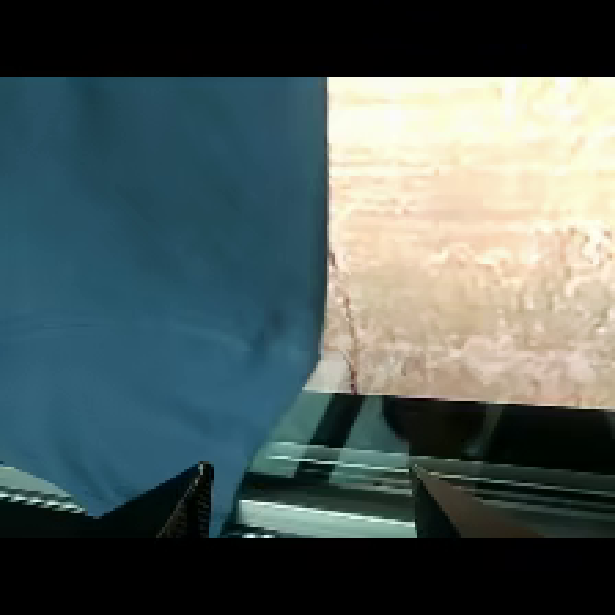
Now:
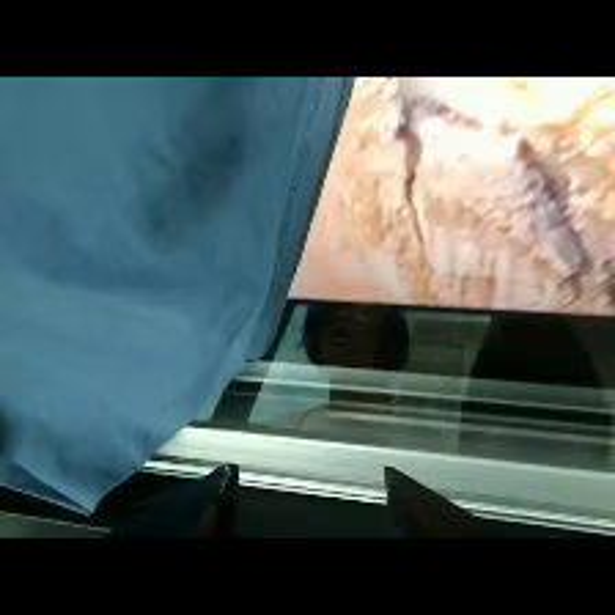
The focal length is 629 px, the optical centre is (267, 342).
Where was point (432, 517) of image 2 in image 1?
on the gripper
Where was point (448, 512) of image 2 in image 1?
on the gripper
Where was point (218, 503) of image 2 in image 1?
on the gripper
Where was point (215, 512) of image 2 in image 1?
on the gripper
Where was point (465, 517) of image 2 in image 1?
on the gripper
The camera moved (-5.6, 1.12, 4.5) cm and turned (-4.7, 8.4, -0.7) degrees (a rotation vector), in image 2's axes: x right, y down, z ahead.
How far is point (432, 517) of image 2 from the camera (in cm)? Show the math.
In image 1: it moves with the camera, so can't triangulate
Depth ~ 14.8 cm
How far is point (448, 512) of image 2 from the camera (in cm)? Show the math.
In image 1: it moves with the camera, so can't triangulate
Depth ~ 15.1 cm
